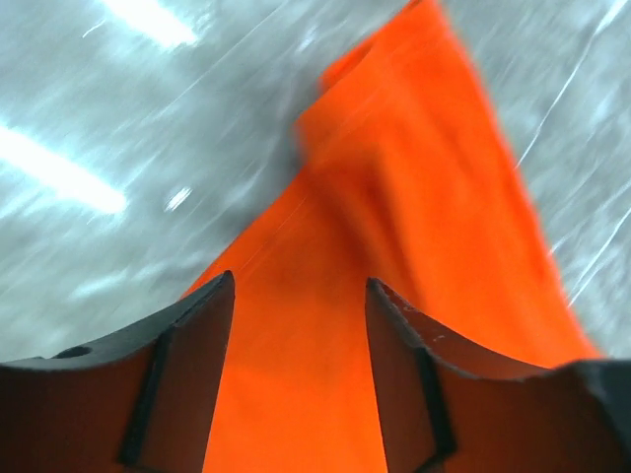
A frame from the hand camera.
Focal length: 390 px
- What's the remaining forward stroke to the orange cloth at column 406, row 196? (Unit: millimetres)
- 59 mm
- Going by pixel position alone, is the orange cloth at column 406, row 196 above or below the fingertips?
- Above
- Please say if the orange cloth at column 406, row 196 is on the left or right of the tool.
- Right
